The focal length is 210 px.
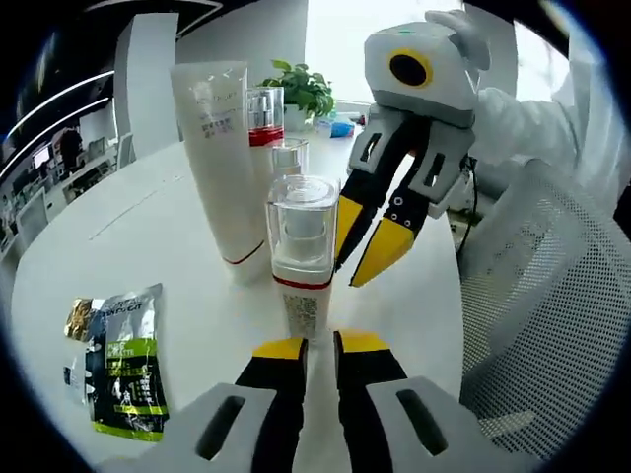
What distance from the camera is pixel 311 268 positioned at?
0.257 ft

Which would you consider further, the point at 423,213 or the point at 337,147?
the point at 337,147

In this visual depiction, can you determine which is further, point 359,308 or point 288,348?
point 359,308

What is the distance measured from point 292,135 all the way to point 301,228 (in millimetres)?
783

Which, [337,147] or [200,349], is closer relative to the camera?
[200,349]

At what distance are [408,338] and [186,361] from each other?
0.598 ft

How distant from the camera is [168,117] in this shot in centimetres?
186.3

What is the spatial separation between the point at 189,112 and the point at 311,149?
1.736ft

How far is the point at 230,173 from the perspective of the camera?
0.12 meters

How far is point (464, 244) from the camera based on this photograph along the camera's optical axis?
23.6 centimetres

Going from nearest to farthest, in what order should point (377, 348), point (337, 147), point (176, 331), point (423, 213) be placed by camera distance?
1. point (377, 348)
2. point (423, 213)
3. point (176, 331)
4. point (337, 147)

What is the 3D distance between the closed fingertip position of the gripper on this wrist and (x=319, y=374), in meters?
0.05

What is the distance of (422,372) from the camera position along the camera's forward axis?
0.401 ft

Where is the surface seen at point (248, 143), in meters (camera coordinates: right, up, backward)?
(-0.052, 0.068, -0.135)

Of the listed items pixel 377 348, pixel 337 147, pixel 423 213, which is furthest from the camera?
pixel 337 147

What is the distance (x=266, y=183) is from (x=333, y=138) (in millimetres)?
666

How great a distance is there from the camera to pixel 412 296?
184 mm

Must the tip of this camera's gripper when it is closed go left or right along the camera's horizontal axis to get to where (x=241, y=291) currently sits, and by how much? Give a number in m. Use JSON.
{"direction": "left", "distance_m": 0.071}

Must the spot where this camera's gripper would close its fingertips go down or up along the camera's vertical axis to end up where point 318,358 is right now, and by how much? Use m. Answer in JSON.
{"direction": "down", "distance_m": 0.040}

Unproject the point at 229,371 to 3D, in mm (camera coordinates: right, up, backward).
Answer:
(-67, -100, -119)

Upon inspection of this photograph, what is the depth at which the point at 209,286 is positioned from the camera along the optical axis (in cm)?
18.1

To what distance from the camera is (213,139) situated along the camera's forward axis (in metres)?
0.11

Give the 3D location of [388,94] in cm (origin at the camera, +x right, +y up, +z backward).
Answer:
(4.7, 9.7, -11.3)

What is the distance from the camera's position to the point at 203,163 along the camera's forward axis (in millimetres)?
109

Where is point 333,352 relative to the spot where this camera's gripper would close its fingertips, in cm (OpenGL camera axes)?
(1.3, -3.7, -1.7)

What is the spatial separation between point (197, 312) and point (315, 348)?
108 millimetres

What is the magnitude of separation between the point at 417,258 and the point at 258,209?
0.599ft
